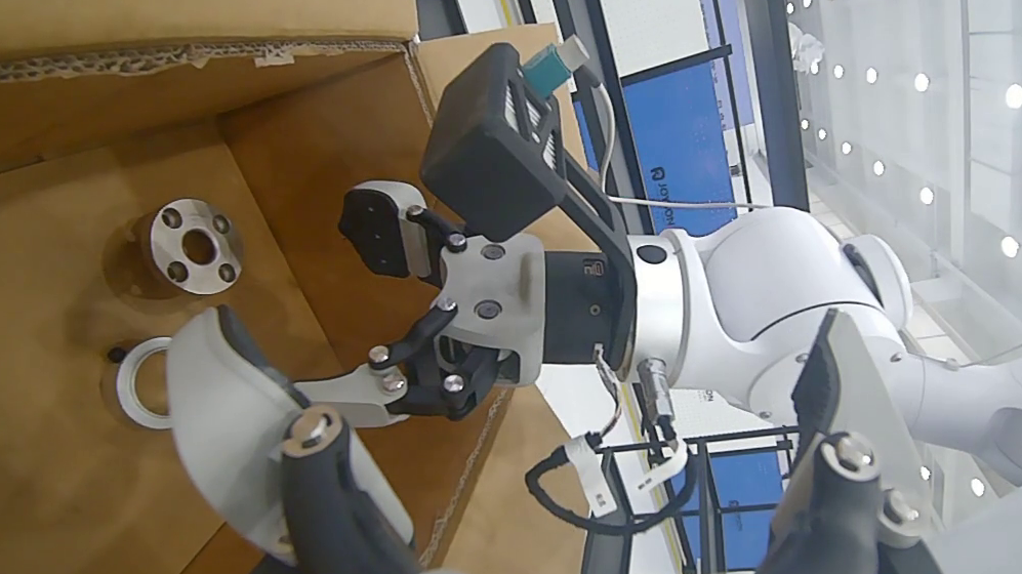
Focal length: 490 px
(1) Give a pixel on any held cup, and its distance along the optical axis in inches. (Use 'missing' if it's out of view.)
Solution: missing
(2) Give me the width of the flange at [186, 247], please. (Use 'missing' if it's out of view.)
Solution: 1.9in
